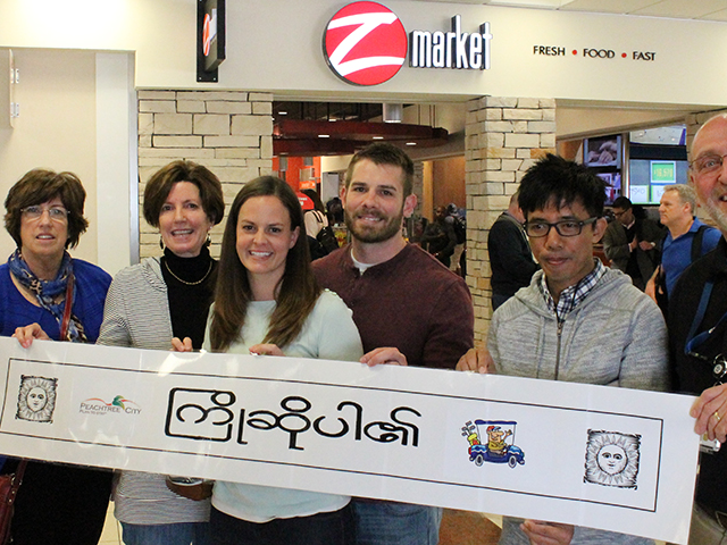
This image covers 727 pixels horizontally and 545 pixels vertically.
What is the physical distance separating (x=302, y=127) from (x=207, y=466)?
1049 centimetres

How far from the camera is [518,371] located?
196cm

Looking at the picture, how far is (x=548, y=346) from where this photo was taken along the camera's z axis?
1.90 metres

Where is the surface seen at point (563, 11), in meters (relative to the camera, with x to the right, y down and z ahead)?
(1.82, -2.37, 6.49)

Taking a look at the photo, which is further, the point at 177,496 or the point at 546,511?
the point at 177,496

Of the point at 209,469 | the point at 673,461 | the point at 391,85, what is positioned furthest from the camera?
the point at 391,85

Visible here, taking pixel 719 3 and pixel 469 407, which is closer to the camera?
pixel 469 407

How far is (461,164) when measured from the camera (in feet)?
50.2

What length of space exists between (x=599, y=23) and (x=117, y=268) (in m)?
4.78

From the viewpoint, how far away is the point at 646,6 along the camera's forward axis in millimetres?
6306

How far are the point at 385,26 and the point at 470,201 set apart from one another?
1.75 m

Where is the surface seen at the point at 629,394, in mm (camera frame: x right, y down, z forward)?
(658, 301, 1759)

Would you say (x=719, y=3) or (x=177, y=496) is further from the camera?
(x=719, y=3)

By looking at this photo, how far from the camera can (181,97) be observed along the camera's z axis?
5.69 meters

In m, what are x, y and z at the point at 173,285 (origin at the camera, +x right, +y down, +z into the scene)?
(-0.61, 0.04, 2.33)

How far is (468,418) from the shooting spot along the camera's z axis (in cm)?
190

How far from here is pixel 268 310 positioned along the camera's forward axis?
2.10 m

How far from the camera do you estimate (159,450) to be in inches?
83.2

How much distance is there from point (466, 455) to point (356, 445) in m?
0.30

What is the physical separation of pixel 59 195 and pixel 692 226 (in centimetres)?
401

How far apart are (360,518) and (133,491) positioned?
2.24ft

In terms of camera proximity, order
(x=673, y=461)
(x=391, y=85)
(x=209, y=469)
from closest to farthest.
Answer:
(x=673, y=461) → (x=209, y=469) → (x=391, y=85)

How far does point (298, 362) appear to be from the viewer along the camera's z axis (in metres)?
2.01
